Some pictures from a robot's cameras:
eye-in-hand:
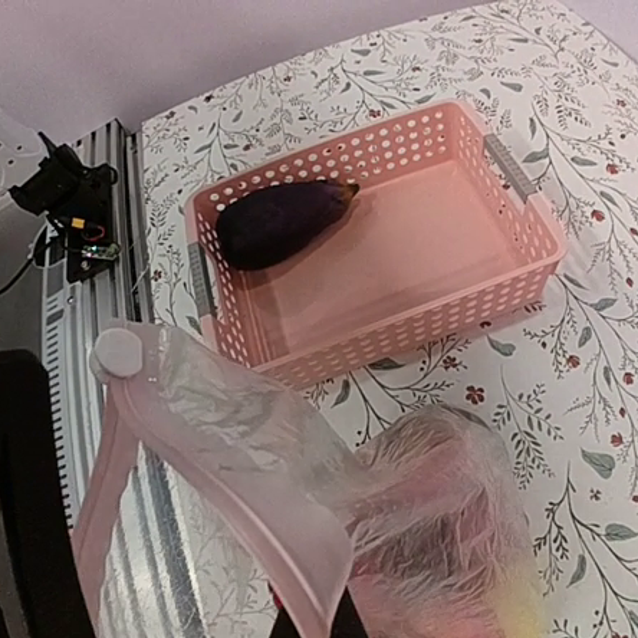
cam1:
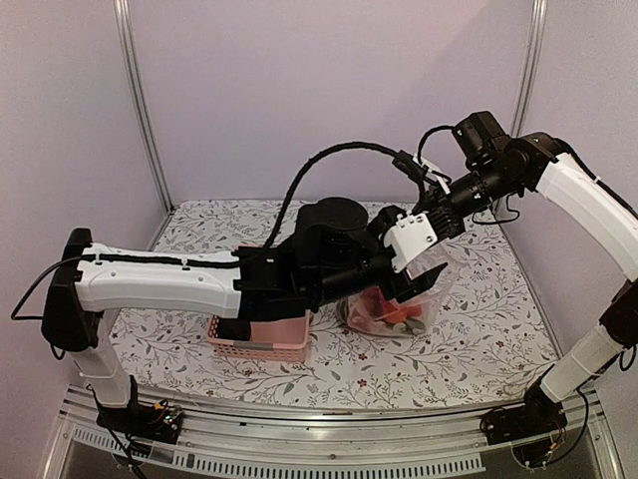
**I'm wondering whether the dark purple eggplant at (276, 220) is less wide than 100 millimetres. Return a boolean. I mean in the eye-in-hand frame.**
true

